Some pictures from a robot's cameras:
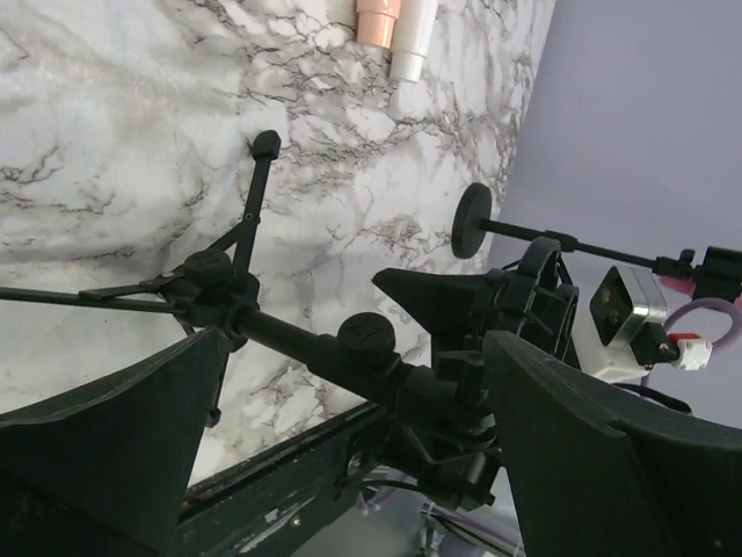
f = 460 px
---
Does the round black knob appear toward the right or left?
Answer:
left
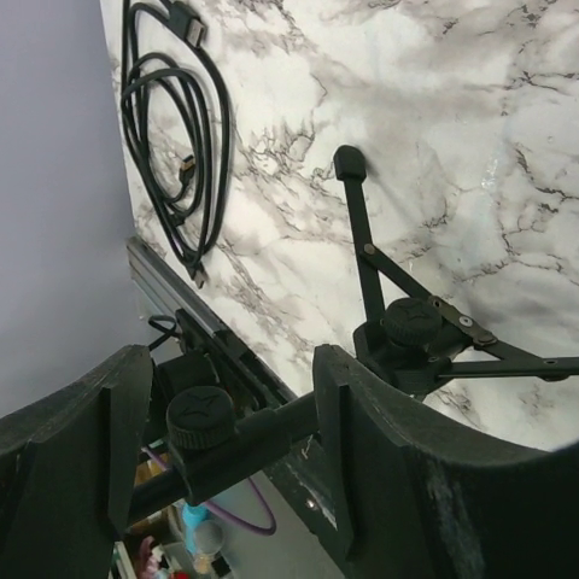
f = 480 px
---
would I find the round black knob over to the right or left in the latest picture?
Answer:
left
